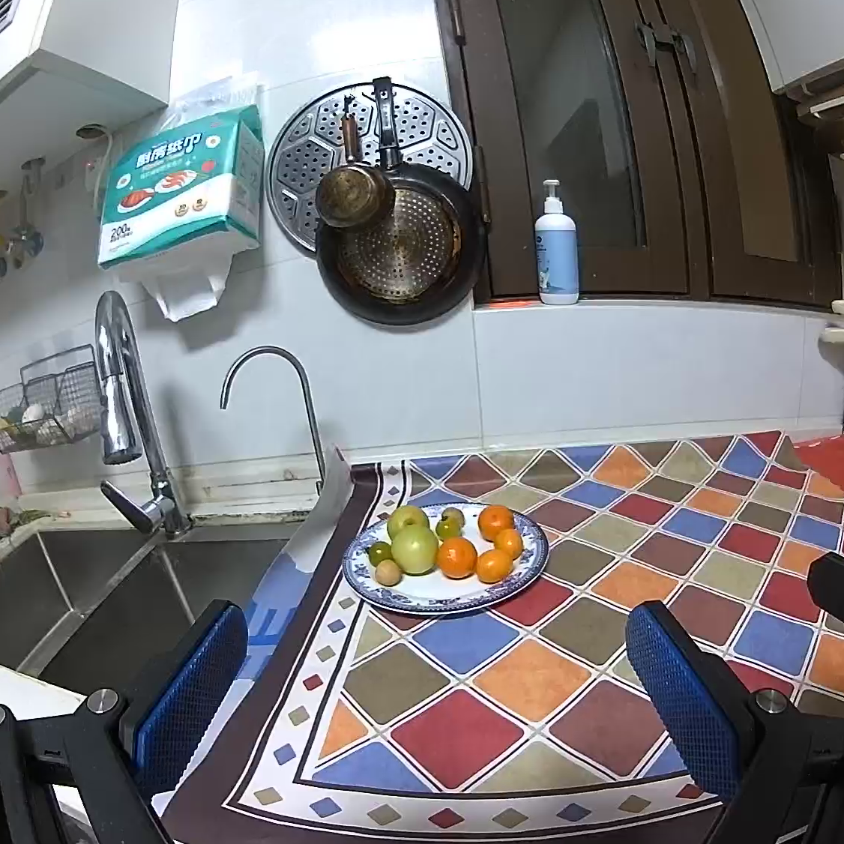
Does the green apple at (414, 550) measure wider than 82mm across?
No

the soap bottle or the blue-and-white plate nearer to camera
The blue-and-white plate

